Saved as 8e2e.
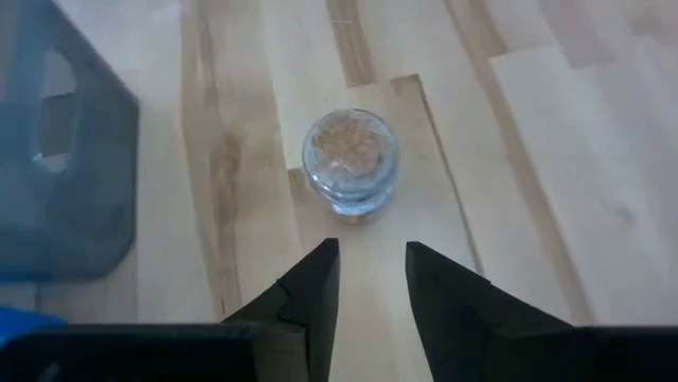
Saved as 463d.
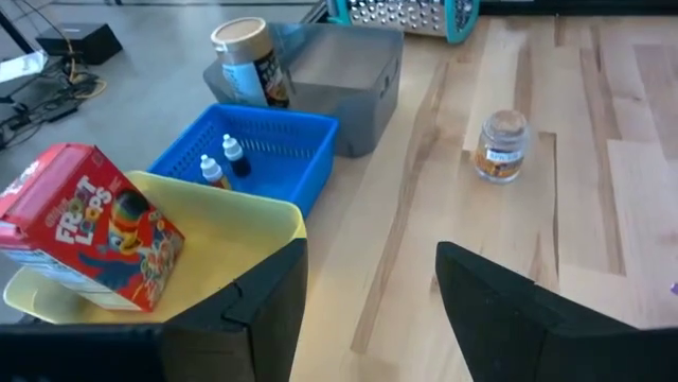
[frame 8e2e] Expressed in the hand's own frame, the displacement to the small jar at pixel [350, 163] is 7 millimetres left, 22 millimetres up and 31 millimetres forward.
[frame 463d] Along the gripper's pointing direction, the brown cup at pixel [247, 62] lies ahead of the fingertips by 273 millimetres.
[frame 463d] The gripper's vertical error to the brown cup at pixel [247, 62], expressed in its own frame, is 63 millimetres up.
